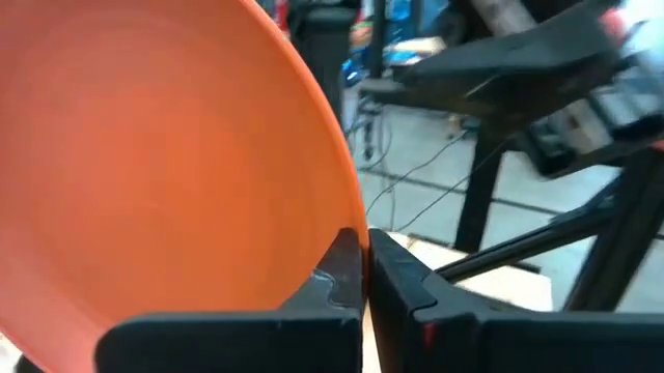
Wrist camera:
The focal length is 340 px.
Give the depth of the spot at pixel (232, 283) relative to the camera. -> 0.142 metres.
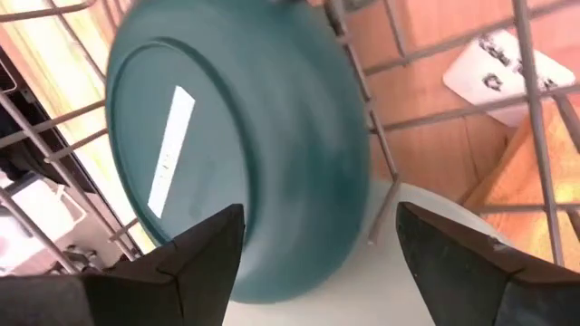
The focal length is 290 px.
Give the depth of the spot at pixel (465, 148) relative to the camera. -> 0.179 metres.
